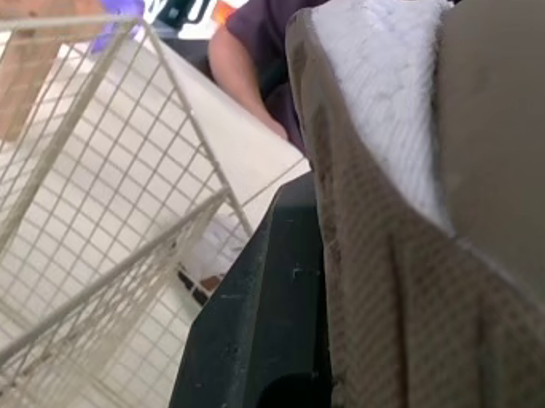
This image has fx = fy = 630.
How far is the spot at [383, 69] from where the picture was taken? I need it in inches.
2.5 in
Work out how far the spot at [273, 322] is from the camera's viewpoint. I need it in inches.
2.6 in
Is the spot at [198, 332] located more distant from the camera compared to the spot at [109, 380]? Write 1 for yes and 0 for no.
0
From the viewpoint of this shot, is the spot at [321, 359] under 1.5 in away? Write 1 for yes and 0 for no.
0
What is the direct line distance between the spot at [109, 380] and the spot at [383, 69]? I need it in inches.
14.1 in
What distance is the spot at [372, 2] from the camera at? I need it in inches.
2.8 in
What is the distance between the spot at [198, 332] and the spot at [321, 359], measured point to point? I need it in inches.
0.6 in
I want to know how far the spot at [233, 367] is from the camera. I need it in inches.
2.6 in
